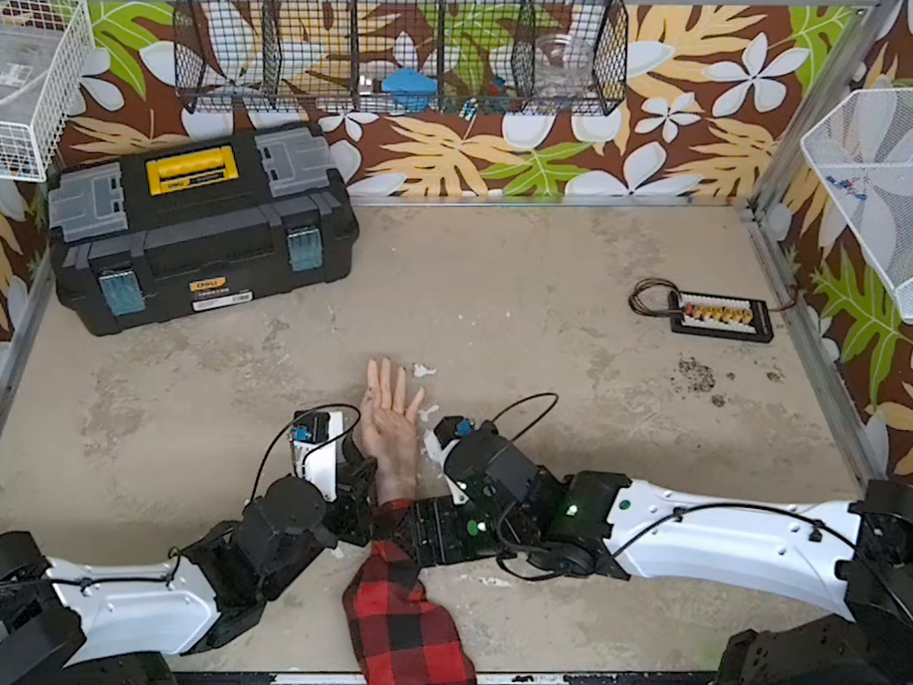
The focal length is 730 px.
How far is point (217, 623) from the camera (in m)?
0.62
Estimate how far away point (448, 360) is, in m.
1.03
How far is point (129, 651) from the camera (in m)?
0.56
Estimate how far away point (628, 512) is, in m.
0.59
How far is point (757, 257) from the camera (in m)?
1.19
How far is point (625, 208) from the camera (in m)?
1.24
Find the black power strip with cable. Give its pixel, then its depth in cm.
(722, 317), 107.0 cm
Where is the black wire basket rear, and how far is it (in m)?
(315, 33), 0.992 m
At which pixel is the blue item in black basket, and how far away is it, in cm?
(412, 91), 95.8 cm
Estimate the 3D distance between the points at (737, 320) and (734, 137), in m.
0.31
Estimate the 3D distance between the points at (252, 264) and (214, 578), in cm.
45.8
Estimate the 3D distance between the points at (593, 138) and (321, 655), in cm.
84.3
